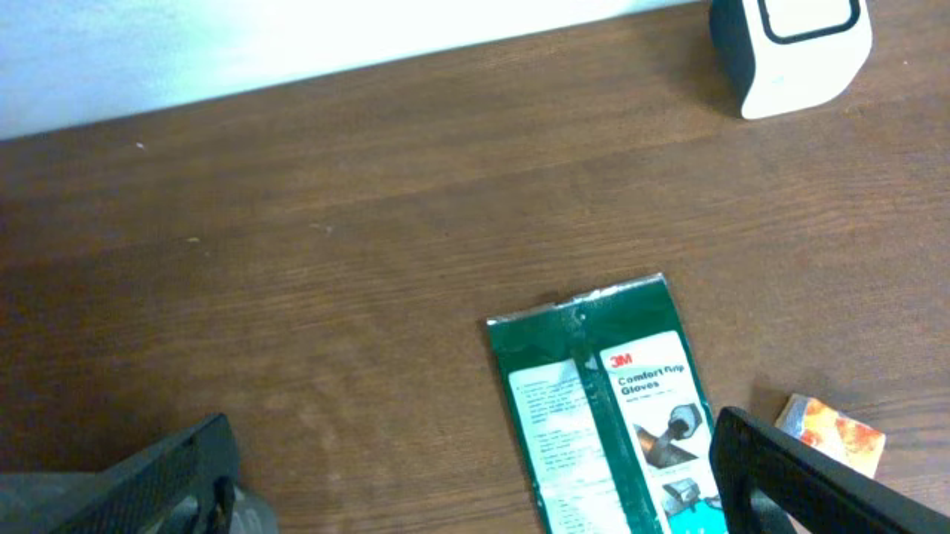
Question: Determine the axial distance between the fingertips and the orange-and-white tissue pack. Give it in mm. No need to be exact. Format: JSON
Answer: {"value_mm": 161}

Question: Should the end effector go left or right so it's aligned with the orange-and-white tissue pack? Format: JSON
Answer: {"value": "right"}

